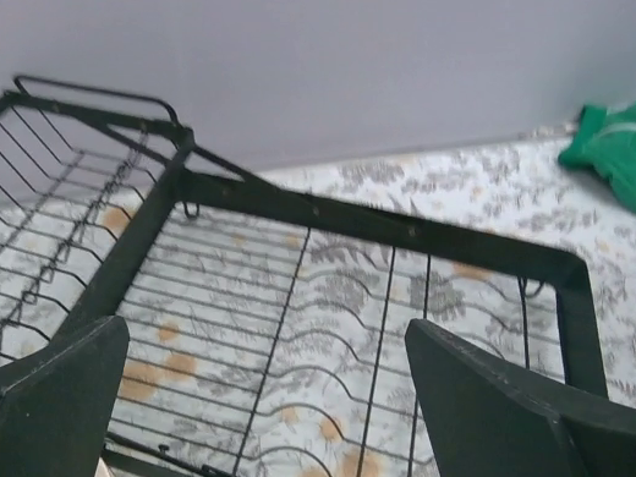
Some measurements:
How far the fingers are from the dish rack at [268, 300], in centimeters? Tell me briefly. Distance from the claw tips to the dish rack at [268, 300] is estimated at 32.6 cm.
